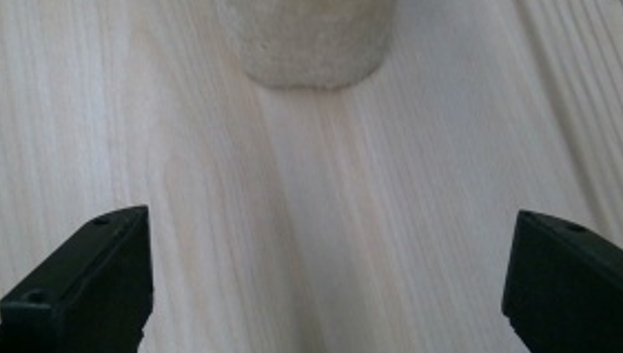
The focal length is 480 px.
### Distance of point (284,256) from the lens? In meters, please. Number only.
0.163

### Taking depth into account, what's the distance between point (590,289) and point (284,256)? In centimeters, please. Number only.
10.2

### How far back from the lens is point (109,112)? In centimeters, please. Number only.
17.1

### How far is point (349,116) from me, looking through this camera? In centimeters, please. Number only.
17.4

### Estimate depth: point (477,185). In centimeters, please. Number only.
17.1

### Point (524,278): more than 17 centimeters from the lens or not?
No.

